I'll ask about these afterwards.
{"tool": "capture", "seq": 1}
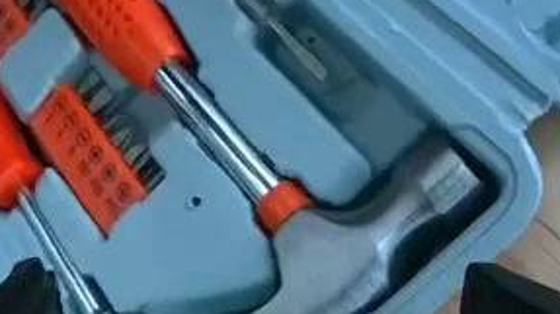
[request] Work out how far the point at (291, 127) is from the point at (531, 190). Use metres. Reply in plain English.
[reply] Looks like 0.054 m.
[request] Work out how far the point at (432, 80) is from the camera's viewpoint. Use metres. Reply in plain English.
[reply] The point at (432, 80) sits about 0.139 m away.
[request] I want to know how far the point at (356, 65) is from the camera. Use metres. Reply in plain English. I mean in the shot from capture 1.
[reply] I'd estimate 0.152 m.
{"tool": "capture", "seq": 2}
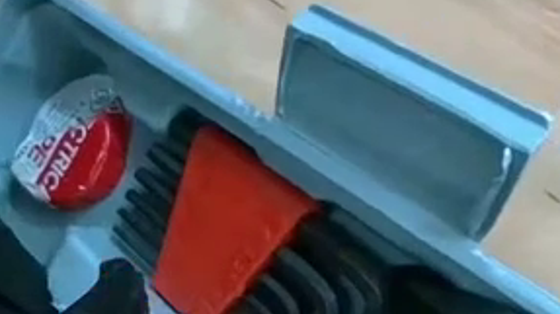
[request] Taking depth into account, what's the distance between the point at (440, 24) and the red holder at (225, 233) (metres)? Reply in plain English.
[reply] Around 0.057 m.
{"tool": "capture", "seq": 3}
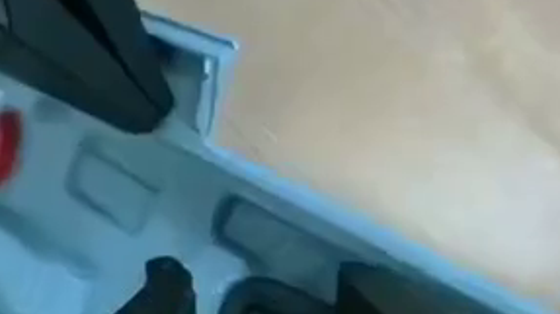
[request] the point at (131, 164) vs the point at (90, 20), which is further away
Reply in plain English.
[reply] My answer is the point at (131, 164).
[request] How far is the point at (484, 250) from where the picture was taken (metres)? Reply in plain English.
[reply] It's 0.126 m away.
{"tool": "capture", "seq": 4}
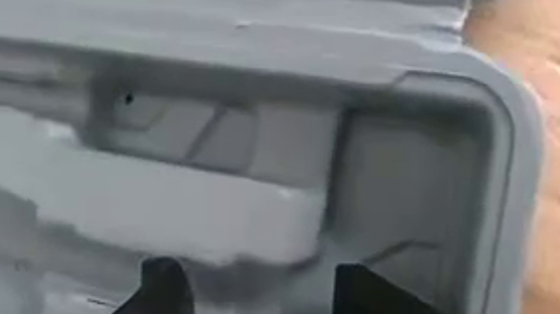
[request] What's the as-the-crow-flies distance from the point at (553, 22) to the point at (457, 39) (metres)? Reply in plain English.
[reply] Looks like 0.026 m.
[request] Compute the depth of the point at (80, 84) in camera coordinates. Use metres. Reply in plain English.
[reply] I'd say 0.125 m.
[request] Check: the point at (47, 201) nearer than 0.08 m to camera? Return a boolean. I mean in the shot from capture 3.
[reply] False
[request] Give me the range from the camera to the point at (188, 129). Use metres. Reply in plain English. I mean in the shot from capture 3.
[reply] Its depth is about 0.132 m.
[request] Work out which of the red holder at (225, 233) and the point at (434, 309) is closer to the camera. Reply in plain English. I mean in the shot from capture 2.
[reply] It's the point at (434, 309).
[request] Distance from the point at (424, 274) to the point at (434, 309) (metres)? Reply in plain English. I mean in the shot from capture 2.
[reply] roughly 0.013 m
